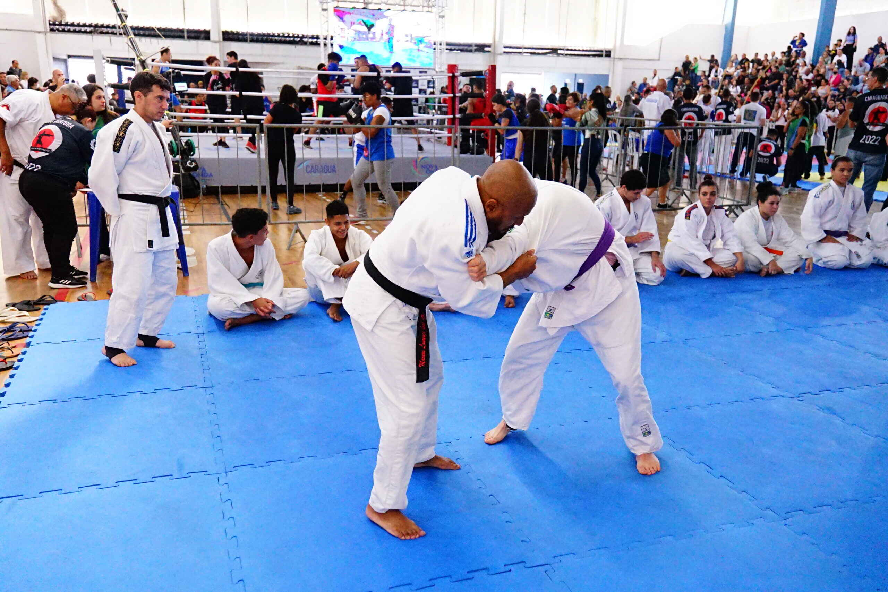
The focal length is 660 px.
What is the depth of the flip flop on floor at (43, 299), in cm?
479.3
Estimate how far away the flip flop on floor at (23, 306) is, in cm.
466.0
